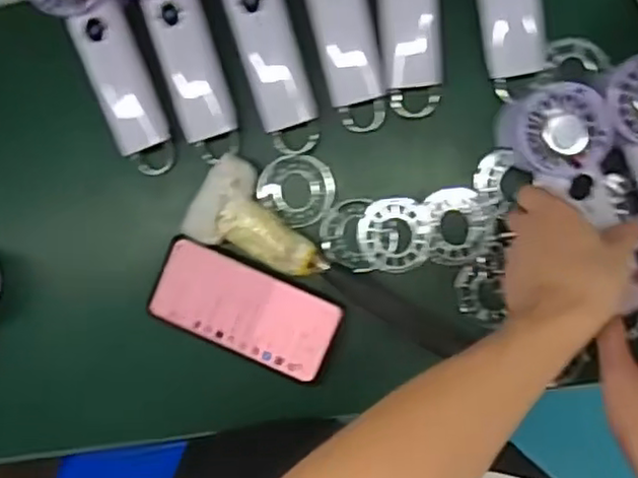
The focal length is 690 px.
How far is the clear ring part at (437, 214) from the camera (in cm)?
54.6
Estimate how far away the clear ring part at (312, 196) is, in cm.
56.5
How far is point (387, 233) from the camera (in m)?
0.55
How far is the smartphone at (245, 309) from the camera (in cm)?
57.0
